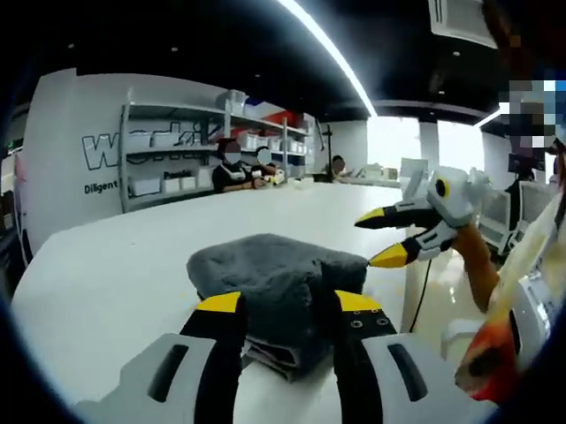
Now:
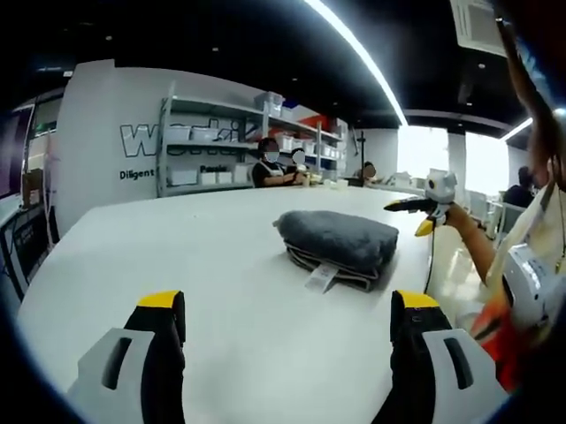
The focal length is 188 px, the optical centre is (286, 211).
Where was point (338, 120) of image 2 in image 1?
[304, 115]
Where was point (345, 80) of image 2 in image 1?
[310, 74]
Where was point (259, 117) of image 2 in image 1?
[221, 116]
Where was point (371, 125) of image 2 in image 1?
[339, 118]
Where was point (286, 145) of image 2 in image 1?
[250, 144]
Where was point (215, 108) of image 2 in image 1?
[176, 111]
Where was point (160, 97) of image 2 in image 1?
[120, 104]
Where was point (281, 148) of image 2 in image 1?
[245, 148]
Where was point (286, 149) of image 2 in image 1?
[251, 148]
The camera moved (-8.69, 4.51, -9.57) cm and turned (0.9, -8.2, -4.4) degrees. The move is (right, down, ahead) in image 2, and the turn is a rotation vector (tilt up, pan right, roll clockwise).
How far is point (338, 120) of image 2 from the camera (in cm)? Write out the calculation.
Match in image 1: (304, 115)
Lens distortion: too large to triangulate
Depth ≈ 494.4 cm
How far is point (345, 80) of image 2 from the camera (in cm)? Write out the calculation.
Match in image 1: (310, 74)
Lens distortion: too large to triangulate
Depth ≈ 305.1 cm
